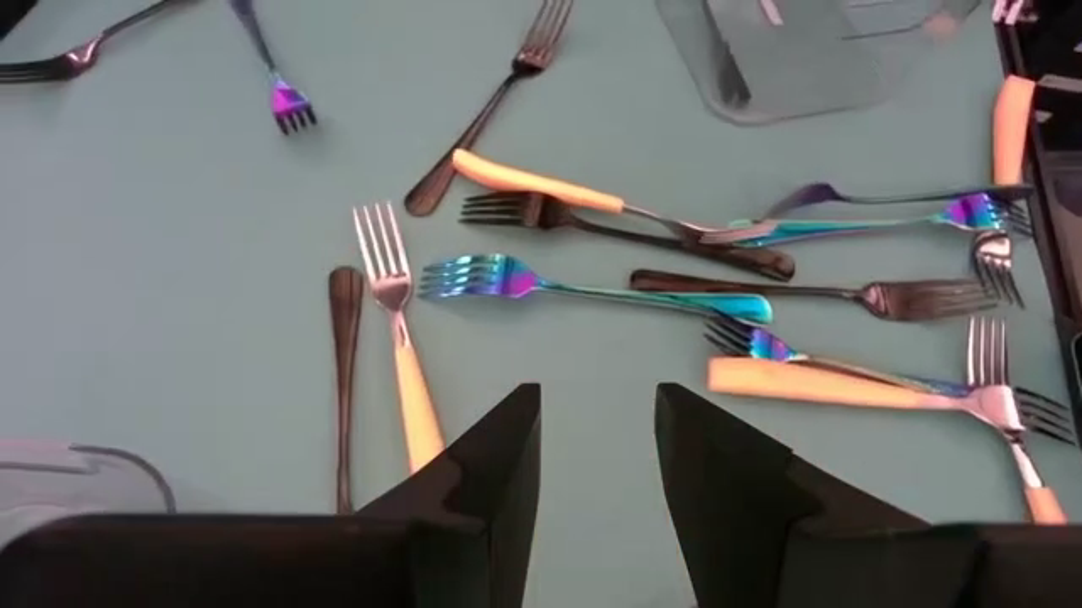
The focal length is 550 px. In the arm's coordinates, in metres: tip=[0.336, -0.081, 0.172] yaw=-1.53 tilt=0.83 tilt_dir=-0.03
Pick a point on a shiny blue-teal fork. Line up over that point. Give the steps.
Shiny blue-teal fork: pixel (491, 272)
Spot straight below the gripper: (543, 516)
Gap right in the image ≈ -0.031 m
Gap up in the image ≈ 0.123 m
Image right, in the arm's axes = (cos(yaw), sin(yaw)) = (cos(-1.53), sin(-1.53)) = (0.041, -0.999)
Image up, in the arm's axes = (-sin(yaw), cos(yaw)) = (0.999, 0.041)
Move = gap right × image right + gap up × image up = -0.031 × (0.041, -0.999) + 0.123 × (0.999, 0.041) = (0.122, 0.036) m
New position = tip + move = (0.336, -0.081) + (0.122, 0.036) = (0.458, -0.045) m
Distance to move = √(0.122² + 0.036²) = 0.127 m
Lined up before moving (within 0.02 m)? 0.127 ≥ 0.02, so no
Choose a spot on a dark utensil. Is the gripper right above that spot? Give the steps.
Dark utensil: pixel (528, 210)
Spot straight below the gripper: (543, 516)
Gap right in the image ≈ -0.011 m
Gap up in the image ≈ 0.171 m
Image right, in the arm's axes = (cos(yaw), sin(yaw)) = (cos(-1.53), sin(-1.53)) = (0.041, -0.999)
Image up, in the arm's axes = (-sin(yaw), cos(yaw)) = (0.999, 0.041)
Move = gap right × image right + gap up × image up = -0.011 × (0.041, -0.999) + 0.171 × (0.999, 0.041) = (0.170, 0.018) m
New position = tip + move = (0.336, -0.081) + (0.170, 0.018) = (0.506, -0.063) m
Distance to move = √(0.170² + 0.018²) = 0.171 m
Lined up (within 0.02 m)? 0.171 ≥ 0.02, so no
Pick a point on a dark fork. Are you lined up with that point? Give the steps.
Dark fork: pixel (535, 53)
Spot straight below the gripper: (543, 516)
Gap right in the image ≈ -0.008 m
Gap up in the image ≈ 0.315 m
Image right, in the arm's axes = (cos(yaw), sin(yaw)) = (cos(-1.53), sin(-1.53)) = (0.041, -0.999)
Image up, in the arm's axes = (-sin(yaw), cos(yaw)) = (0.999, 0.041)
Move = gap right × image right + gap up × image up = -0.008 × (0.041, -0.999) + 0.315 × (0.999, 0.041) = (0.314, 0.021) m
New position = tip + move = (0.336, -0.081) + (0.314, 0.021) = (0.650, -0.060) m
Distance to move = √(0.314² + 0.021²) = 0.315 m
Lined up (within 0.02 m)? 0.315 ≥ 0.02, so no
